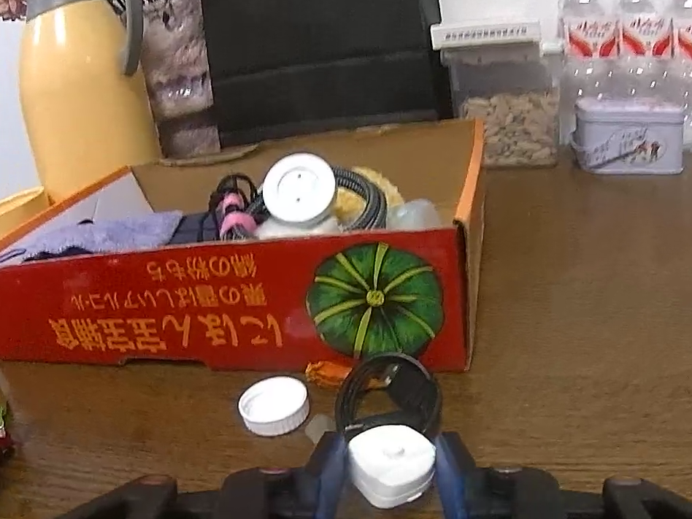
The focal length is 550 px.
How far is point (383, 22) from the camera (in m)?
0.479
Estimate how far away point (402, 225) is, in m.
0.262
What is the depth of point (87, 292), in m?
0.253
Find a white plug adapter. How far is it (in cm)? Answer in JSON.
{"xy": [393, 467], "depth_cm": 12.9}
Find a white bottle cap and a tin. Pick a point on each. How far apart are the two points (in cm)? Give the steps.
White bottle cap: at (276, 406), depth ≈ 22.2 cm
Tin: at (628, 139), depth ≈ 45.6 cm
Offset in the image plane ≈ 33.5 cm
Depth offset = 45.6 - 22.2 = 23.4 cm
Straight-line distance = √(offset in the image plane² + depth offset²) = √(33.5² + 23.4²) = 40.9 cm
